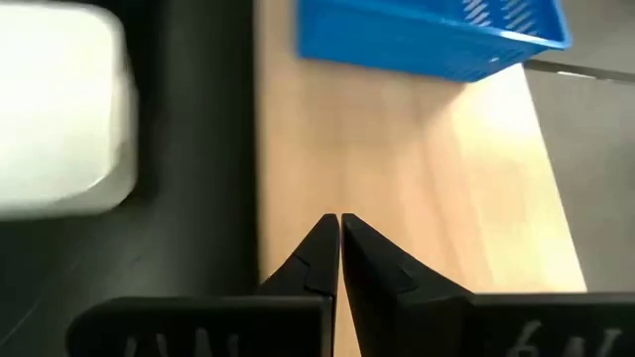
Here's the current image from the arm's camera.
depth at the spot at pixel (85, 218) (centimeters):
27
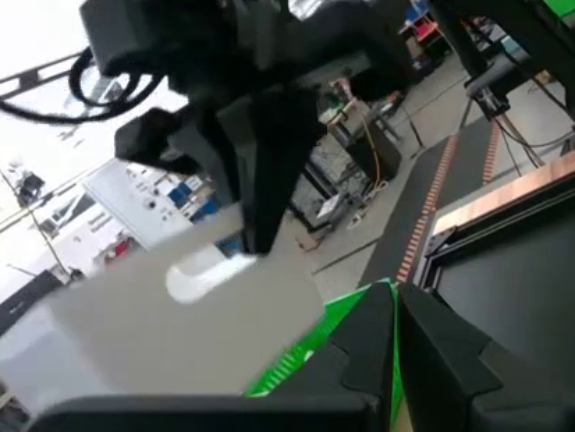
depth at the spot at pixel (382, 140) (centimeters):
415
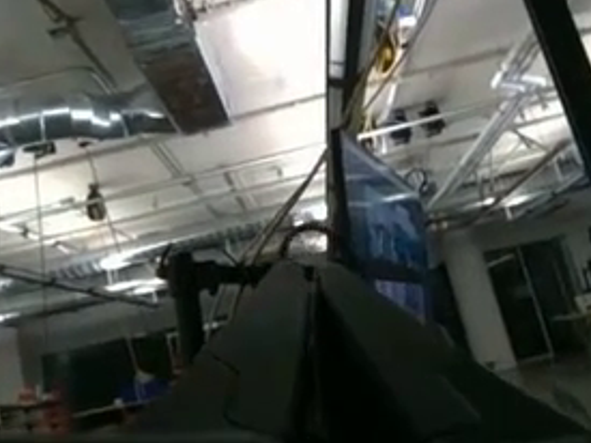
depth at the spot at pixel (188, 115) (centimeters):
363
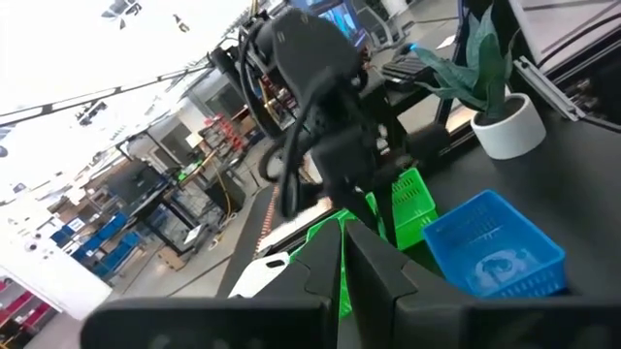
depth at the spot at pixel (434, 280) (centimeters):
6
